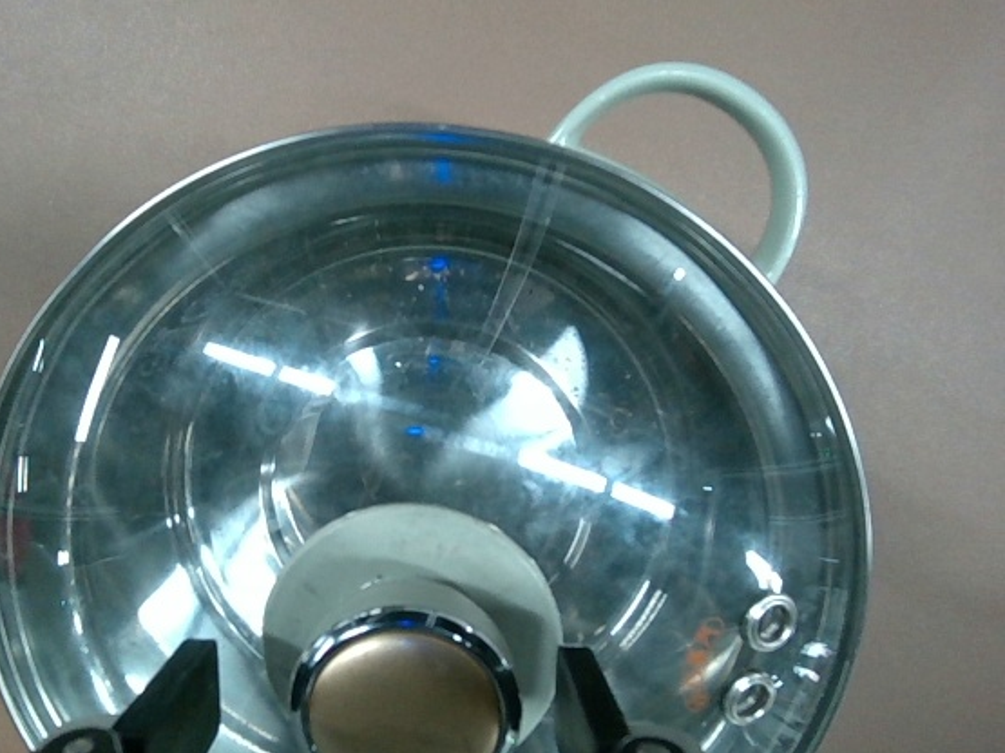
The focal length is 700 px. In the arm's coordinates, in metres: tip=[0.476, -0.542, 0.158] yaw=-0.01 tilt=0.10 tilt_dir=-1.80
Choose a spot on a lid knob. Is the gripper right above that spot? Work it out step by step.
Lid knob: pixel (404, 705)
Where the gripper would land: (387, 692)
Error right in the image ≈ 0.006 m
Error up in the image ≈ 0.015 m
Image right, in the arm's axes = (cos(yaw), sin(yaw)) = (cos(-0.01), sin(-0.01)) = (1.000, -0.010)
Image up, in the arm's axes = (-sin(yaw), cos(yaw)) = (0.010, 1.000)
Move = error right · image right + error up · image up = 0.006 · (1.000, -0.010) + 0.015 · (0.010, 1.000) = (0.006, 0.015) m
Goal = tip + move = (0.476, -0.542) + (0.006, 0.015) = (0.482, -0.527) m
Length of the move = √(0.006² + 0.015²) = 0.016 m
Lined up (within 0.02 m)? 0.016 < 0.02, so yes
